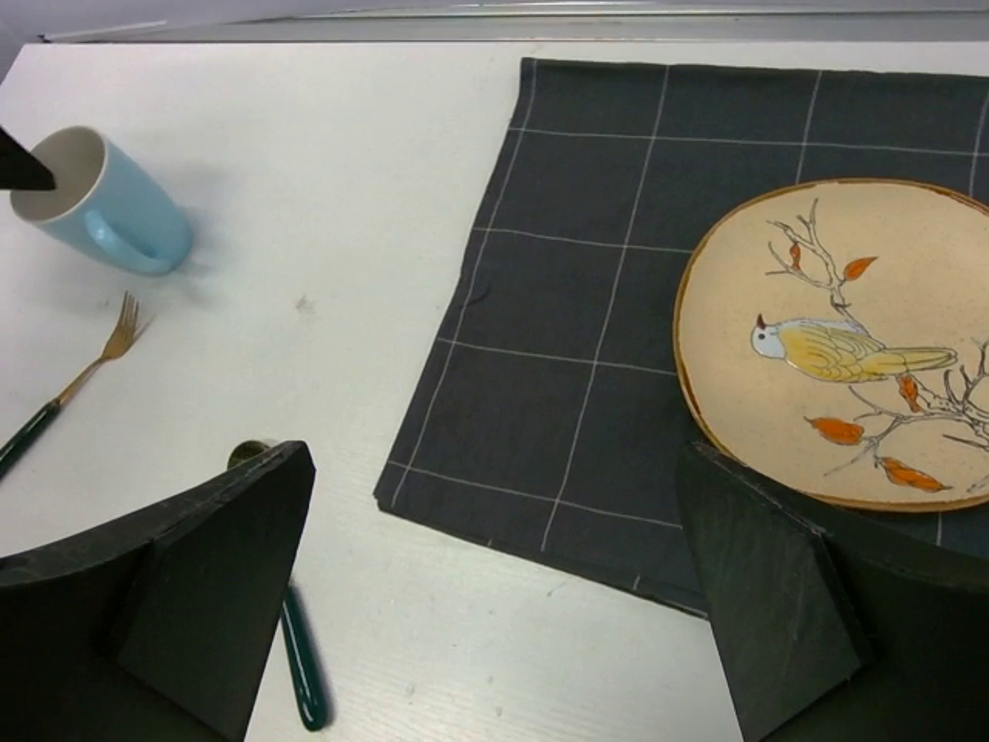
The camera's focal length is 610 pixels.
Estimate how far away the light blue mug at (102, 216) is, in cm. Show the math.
Actual size ≈ 7.9 cm
Opposite edges: (83, 253), (132, 160)
Size in the image = √((132 - 83)² + (253 - 160)²) = 105 px
Distance from the camera = focal length · actual size / size in the image = 610 · 7.9 / 105 = 45.9 cm
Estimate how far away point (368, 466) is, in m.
0.398
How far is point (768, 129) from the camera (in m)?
0.408
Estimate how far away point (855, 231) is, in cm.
36.0
